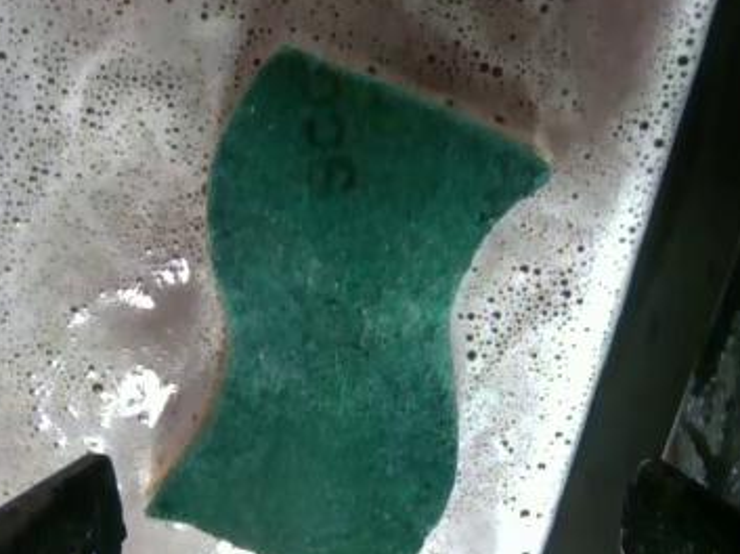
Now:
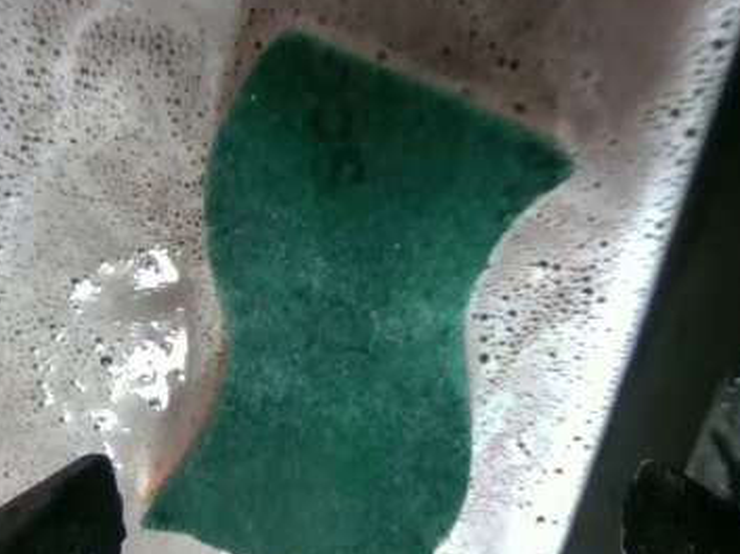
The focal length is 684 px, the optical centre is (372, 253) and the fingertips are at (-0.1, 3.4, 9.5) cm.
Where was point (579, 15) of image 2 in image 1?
[558, 33]
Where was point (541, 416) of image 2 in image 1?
[524, 414]
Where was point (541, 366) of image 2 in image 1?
[524, 366]
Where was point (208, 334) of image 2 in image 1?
[205, 336]
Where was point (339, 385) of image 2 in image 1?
[332, 379]
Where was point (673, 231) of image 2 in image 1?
[644, 236]
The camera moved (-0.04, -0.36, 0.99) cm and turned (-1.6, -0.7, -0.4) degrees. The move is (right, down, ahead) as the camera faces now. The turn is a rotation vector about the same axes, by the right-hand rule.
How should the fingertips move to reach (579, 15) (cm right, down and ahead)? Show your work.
In image 1: (558, 33)
Lens distortion: small
Without the rotation = (558, 33) rotated by (1.6, 0.7, 0.4) degrees = (570, 12)
Shift in x = 570 - 579 = -9 px, too small to triangulate
Depth by eye: about 15.3 cm
Right of the camera = (x - centre x) * depth / focal length = (579 - 372) * 15.3 / 684 = 4.6 cm
Down from the camera = (y - centre y) * depth / focal length = (15 - 253) * 15.3 / 684 = -5.3 cm
Offset = (right, down, depth) - fingertips = (4.6, -5.3, 15.3) - (-0.1, 3.4, 9.5) = (4.7, -8.7, 5.8) cm
If I closed now, would that point be between the fingertips? no
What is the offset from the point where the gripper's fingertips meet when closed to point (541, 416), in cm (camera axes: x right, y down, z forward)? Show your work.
In image 1: (524, 414)
Lens distortion: small
Without the rotation = (524, 414) rotated by (1.6, 0.7, 0.4) degrees = (531, 395)
Shift in y = 395 - 416 = -21 px
Pixels from centre = 395 - 253 = 142 px
Depth = (focal length * move down - pixels from centre * move ahead) / shift = (684 * (-0.36) - 142 * 0.99) / (-21) = (-246.24 - 140.58) / (-21) = -386.82 / (-21) = 18.4 cm
Right of the camera = (x - centre x) * depth / focal length = (541 - 372) * 18.4 / 684 = 4.5 cm
Down from the camera = (y - centre y) * depth / focal length = (416 - 253) * 18.4 / 684 = 4.4 cm
Offset = (right, down, depth) - fingertips = (4.5, 4.4, 18.4) - (-0.1, 3.4, 9.5) = (4.6, 1.0, 8.9) cm
If I closed now, would that point be between the fingertips? no
